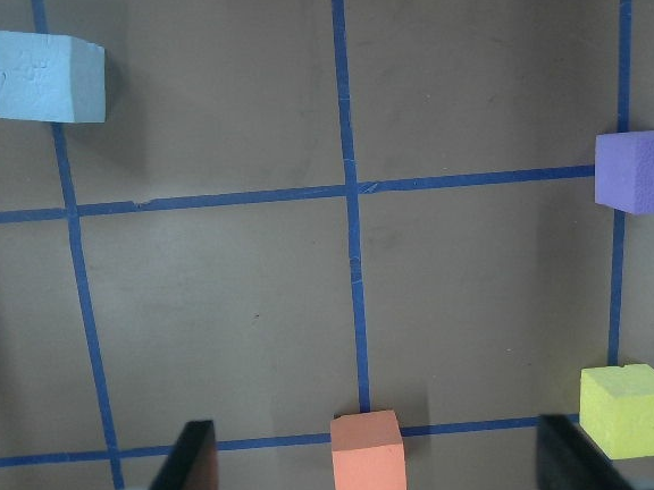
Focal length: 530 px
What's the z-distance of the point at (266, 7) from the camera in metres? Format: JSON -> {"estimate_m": 0.425}
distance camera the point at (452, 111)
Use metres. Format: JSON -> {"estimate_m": 0.442}
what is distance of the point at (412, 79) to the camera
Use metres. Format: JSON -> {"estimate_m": 0.437}
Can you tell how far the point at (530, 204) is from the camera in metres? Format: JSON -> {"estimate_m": 0.459}
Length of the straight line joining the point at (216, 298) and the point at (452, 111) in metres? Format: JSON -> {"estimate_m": 0.263}
